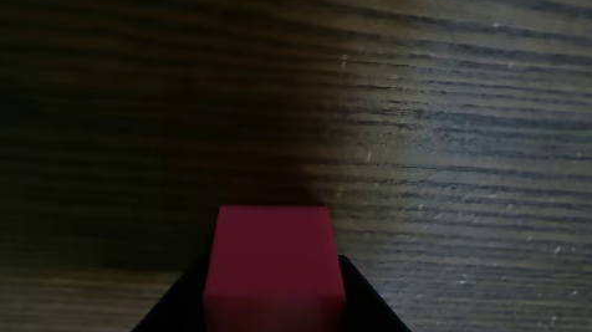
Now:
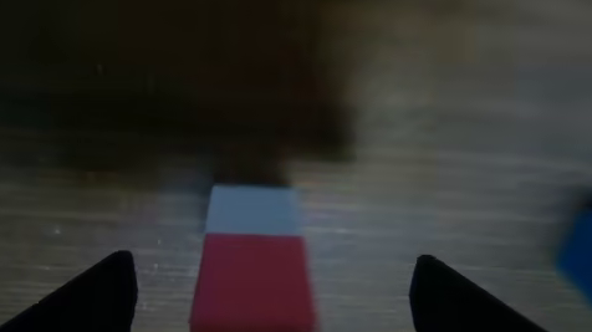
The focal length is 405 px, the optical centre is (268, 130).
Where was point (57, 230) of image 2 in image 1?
[463, 281]
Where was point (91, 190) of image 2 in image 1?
[529, 235]
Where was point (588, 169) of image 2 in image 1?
out of view
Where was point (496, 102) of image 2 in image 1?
out of view
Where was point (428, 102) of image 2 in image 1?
out of view
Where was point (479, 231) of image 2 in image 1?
out of view
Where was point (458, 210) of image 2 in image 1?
out of view
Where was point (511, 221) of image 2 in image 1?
out of view
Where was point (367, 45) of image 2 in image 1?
out of view
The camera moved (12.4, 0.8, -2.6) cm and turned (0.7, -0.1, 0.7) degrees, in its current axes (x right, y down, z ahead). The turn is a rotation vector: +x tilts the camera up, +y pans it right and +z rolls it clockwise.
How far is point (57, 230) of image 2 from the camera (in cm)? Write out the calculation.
Match in image 1: (463, 281)
Lens distortion: small
Without the rotation = (463, 281) rotated by (-0.7, 0.1, -0.7) degrees = (467, 284)
Shift in x = 467 − 57 = 410 px
Pixels from centre = 467 − 268 = 199 px
Depth = (focal length × move right − pixels from centre × move ahead) / shift = (405 × 12.4 − 199 × (-2.6)) / 410 = (5022 − (-517.4)) / 410 = 5539.4 / 410 = 13.5 cm
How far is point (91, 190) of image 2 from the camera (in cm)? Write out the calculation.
Match in image 1: (529, 235)
Lens distortion: small
Without the rotation = (529, 235) rotated by (-0.7, 0.1, -0.7) degrees = (532, 237)
Shift in x = 532 − 91 = 441 px
Pixels from centre = 532 − 268 = 264 px
Depth = (focal length × move right − pixels from centre × move ahead) / shift = (405 × 12.4 − 264 × (-2.6)) / 441 = (5022 − (-686.4)) / 441 = 5708.4 / 441 = 12.9 cm
